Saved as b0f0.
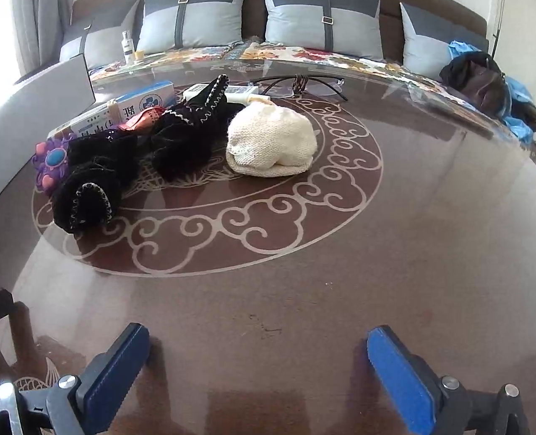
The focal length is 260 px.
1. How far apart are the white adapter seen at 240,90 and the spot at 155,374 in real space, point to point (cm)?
Approx. 29.0 cm
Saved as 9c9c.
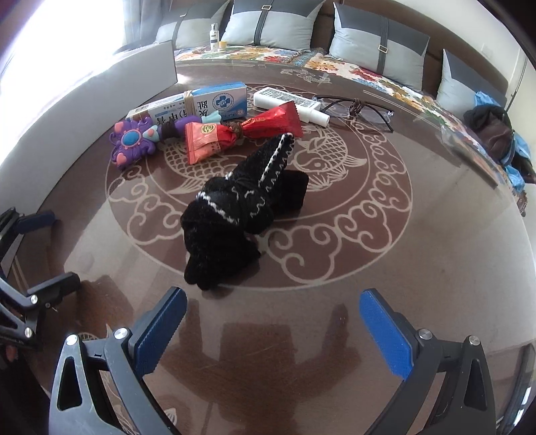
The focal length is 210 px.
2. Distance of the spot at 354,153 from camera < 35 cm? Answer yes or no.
Yes
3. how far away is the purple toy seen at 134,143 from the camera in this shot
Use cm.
Approx. 16.1 cm
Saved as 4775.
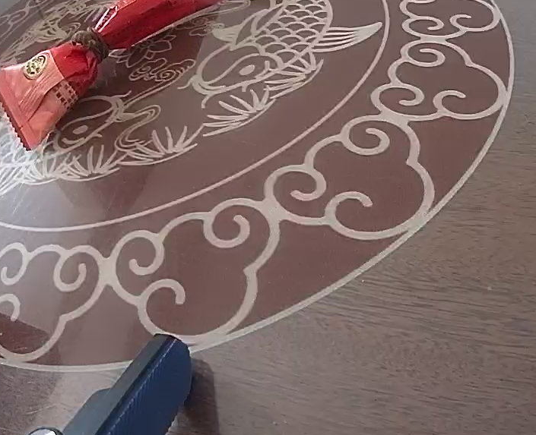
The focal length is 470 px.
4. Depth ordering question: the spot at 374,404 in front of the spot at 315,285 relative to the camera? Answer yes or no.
Yes
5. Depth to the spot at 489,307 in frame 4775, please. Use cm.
Approx. 11.3 cm
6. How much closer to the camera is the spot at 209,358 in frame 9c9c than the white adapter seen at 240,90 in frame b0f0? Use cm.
17.8 cm
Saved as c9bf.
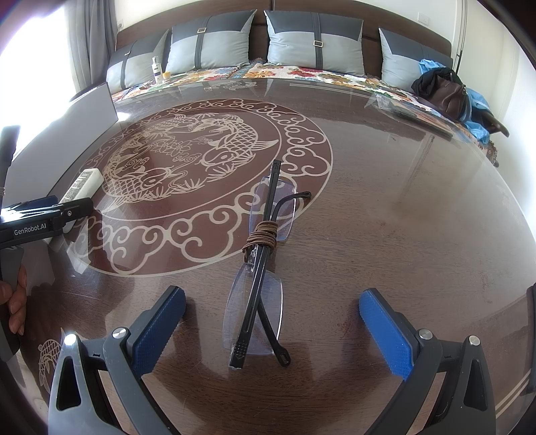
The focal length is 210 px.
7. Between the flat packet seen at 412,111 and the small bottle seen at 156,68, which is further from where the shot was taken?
The small bottle
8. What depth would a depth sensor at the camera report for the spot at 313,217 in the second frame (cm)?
Approx. 15.7 cm
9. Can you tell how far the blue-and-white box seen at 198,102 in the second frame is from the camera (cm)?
Approx. 18.4 cm
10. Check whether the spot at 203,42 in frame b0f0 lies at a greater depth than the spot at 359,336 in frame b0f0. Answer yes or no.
Yes
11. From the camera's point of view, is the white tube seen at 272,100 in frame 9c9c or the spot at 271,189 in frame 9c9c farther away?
The white tube seen at 272,100 in frame 9c9c
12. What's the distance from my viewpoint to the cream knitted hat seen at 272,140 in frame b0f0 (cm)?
Approx. 16.1 cm
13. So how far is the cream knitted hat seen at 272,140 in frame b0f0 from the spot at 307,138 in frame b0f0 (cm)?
Approx. 2.8 cm
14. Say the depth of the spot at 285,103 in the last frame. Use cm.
Approx. 29.1 cm
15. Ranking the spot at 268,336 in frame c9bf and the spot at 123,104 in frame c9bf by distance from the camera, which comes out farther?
The spot at 123,104 in frame c9bf
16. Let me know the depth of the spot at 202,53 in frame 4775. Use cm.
Approx. 20.5 cm
